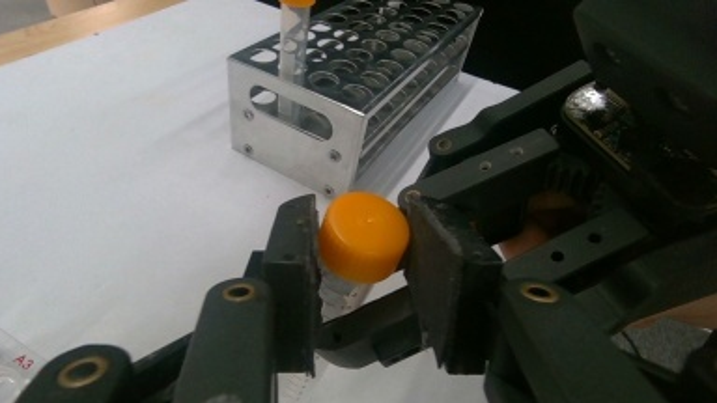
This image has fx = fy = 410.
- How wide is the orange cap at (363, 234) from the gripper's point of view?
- about 2 cm
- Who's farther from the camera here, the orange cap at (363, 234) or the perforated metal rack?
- the perforated metal rack
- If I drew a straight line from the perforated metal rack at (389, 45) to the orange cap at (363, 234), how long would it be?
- about 24 cm
